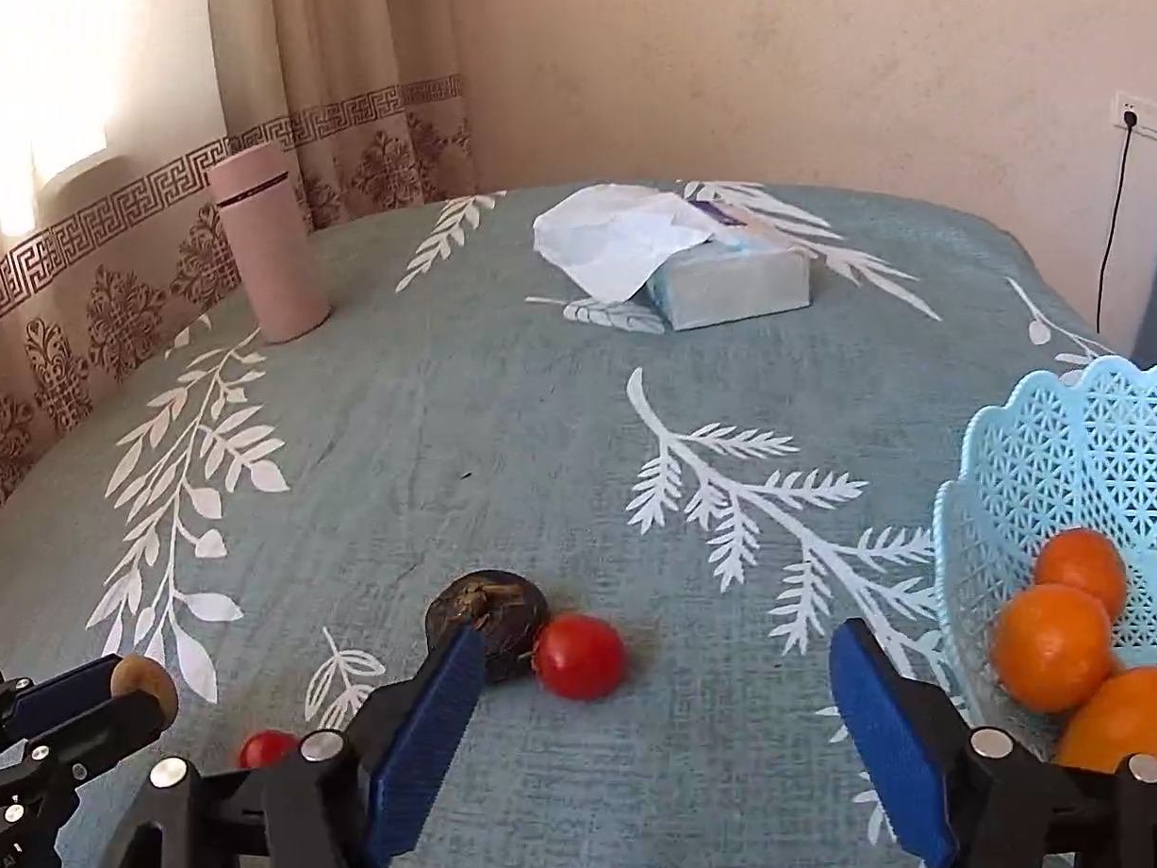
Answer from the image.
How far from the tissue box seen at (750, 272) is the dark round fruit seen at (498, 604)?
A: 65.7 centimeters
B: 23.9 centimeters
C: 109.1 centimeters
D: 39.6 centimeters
B
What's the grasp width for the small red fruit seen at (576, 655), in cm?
2.7 centimeters.
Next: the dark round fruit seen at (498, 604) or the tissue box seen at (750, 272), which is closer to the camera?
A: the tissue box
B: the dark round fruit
B
